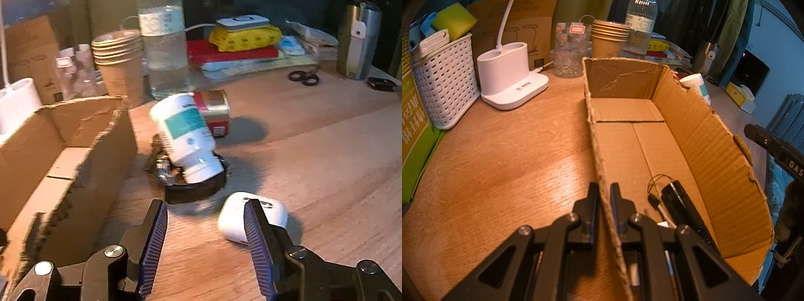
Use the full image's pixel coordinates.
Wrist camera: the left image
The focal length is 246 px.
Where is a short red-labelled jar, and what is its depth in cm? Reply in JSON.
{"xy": [215, 112], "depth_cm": 25.8}
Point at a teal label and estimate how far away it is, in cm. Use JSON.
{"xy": [187, 136], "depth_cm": 19.9}
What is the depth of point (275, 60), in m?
0.467
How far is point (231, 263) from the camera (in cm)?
16.7
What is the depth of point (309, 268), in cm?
6.5
